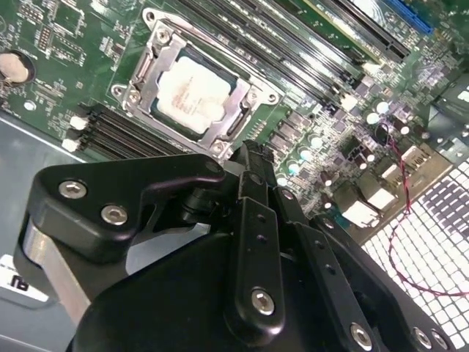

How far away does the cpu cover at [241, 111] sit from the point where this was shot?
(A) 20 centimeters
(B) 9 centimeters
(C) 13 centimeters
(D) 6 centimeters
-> A
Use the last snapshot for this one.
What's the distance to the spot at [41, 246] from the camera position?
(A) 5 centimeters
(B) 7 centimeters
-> B
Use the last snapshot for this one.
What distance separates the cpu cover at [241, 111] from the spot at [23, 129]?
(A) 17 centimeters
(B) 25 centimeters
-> A
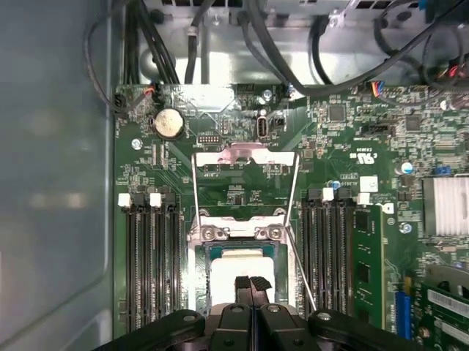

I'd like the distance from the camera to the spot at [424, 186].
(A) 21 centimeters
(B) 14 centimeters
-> A
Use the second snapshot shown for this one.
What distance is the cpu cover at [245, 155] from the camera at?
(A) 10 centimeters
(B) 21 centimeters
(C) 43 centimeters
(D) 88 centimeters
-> B
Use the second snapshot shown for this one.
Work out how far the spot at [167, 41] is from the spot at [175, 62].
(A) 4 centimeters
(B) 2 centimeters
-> B
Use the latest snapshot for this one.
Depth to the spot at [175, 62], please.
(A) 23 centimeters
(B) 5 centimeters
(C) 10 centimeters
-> A
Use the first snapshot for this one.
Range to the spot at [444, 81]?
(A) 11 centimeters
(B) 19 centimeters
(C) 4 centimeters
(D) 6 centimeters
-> B
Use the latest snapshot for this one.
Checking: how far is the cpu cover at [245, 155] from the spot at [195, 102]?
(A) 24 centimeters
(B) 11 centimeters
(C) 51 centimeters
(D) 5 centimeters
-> D
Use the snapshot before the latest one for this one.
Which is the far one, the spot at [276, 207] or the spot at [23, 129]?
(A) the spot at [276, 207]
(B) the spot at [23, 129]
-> B
